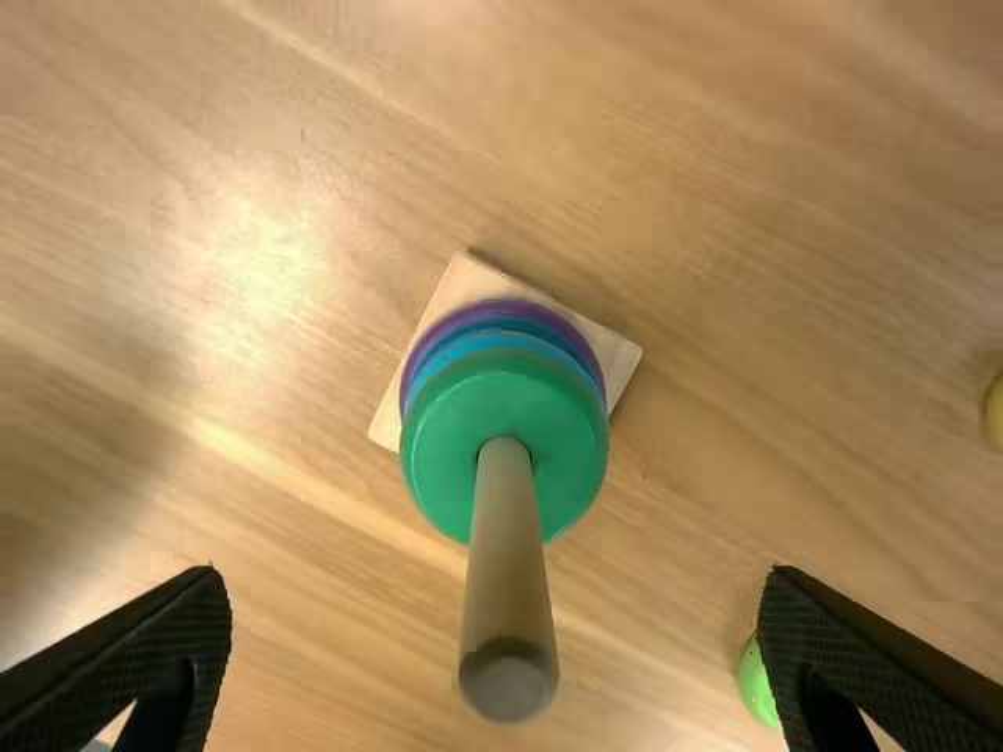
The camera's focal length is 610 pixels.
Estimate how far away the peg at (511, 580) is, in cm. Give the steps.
True size: about 1.3 cm
Opposite edges: (466, 580), (546, 580)
Size in the image = 546 - 466 = 80 px
Depth = focal length * true size / size in the image = 610 * 1.3 / 80 = 9.9 cm
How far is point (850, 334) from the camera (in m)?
0.253
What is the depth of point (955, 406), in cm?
26.0
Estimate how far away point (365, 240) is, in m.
0.248
